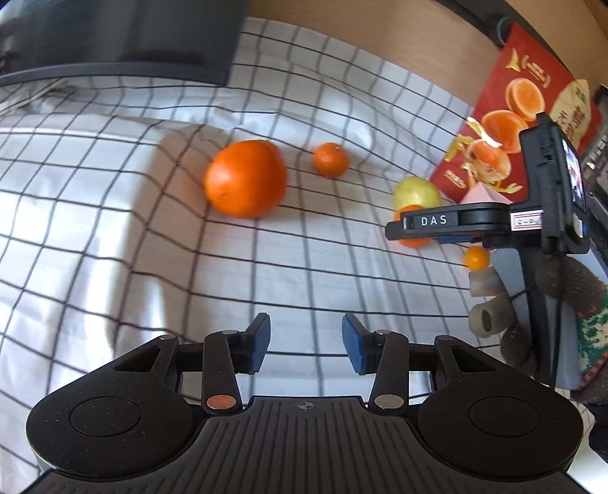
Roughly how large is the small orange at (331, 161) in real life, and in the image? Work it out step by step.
Actual size ≈ 4.7 cm
Edge pixels: (320, 144), (341, 175)
Size in the image = √((341 − 320)² + (175 − 144)²) = 37 px
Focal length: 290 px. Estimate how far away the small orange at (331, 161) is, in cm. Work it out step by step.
Distance = focal length × actual size ÷ size in the image = 290 × 4.7 ÷ 37 = 36.8 cm
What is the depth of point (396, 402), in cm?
5.9
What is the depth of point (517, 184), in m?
0.39
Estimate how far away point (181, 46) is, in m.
0.22
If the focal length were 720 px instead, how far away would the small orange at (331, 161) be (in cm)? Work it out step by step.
Distance = focal length × actual size ÷ size in the image = 720 × 4.7 ÷ 37 = 91.5 cm
